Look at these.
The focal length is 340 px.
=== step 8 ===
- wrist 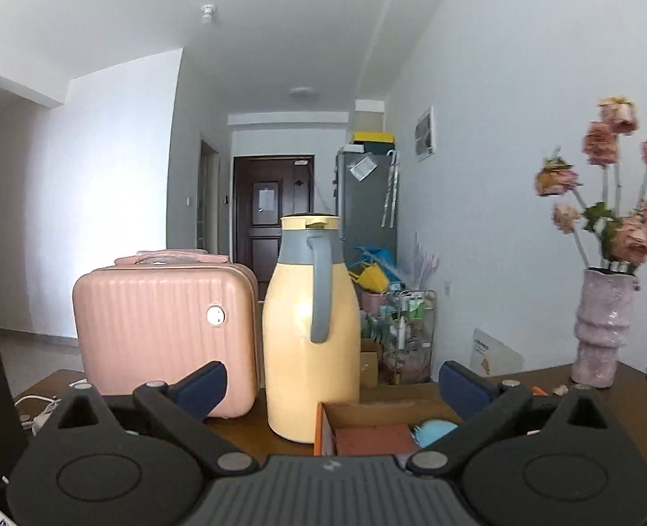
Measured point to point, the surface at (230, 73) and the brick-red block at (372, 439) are 3.55 metres apart.
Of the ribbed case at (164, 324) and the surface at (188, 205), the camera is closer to the ribbed case at (164, 324).
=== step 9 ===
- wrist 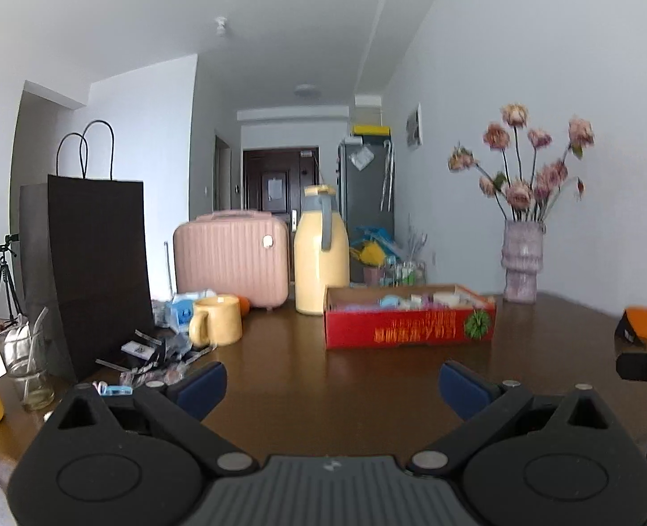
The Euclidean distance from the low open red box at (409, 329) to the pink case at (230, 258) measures 0.48 metres.
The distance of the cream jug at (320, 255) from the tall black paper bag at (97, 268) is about 0.49 metres.
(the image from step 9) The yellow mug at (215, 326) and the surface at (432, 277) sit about 1.96 metres from each other.
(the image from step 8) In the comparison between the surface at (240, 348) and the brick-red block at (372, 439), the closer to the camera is the brick-red block at (372, 439).
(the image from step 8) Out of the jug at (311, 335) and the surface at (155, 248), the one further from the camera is the surface at (155, 248).
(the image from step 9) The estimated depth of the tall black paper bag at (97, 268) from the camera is 0.48 metres.
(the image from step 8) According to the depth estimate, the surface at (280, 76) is 3.16 metres from the camera.
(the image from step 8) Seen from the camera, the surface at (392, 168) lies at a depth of 3.02 metres.
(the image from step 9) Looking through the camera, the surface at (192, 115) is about 2.81 metres away.
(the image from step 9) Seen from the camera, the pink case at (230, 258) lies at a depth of 0.82 metres.
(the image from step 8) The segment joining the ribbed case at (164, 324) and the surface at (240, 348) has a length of 0.12 metres.
